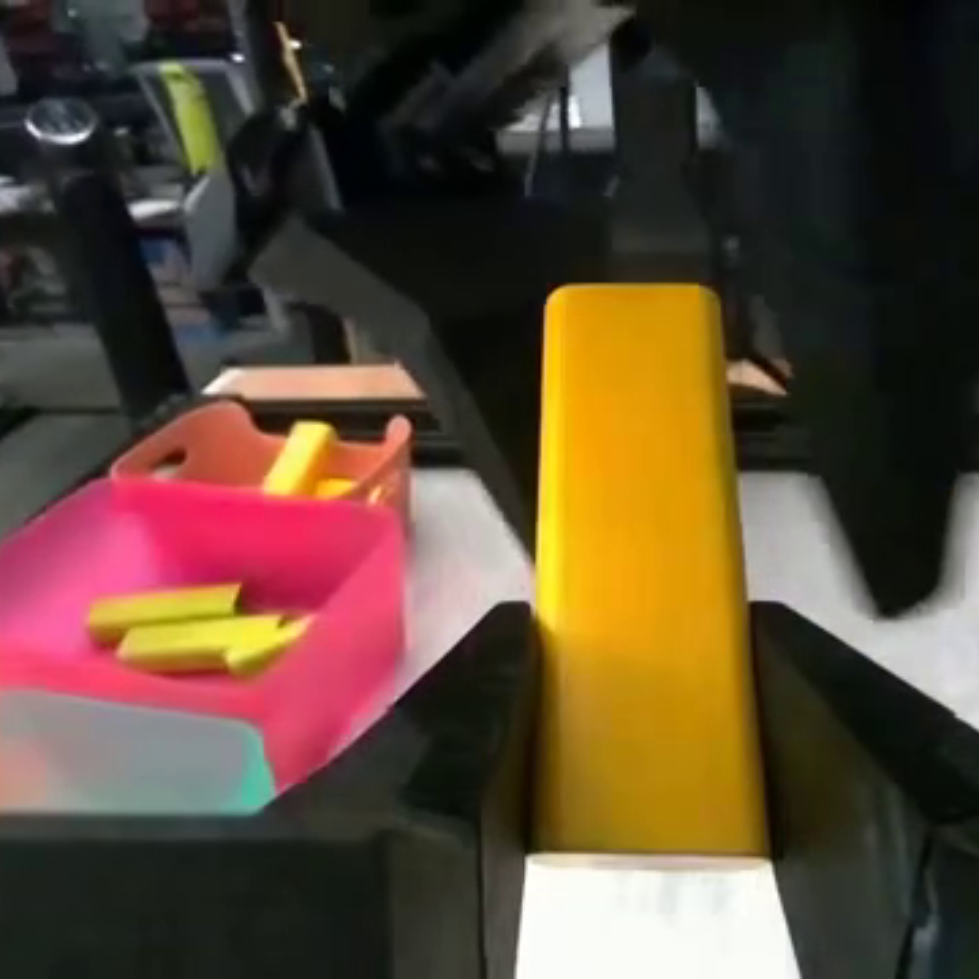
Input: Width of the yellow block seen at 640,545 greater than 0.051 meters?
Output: No.
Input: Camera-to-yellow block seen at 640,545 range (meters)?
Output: 0.105
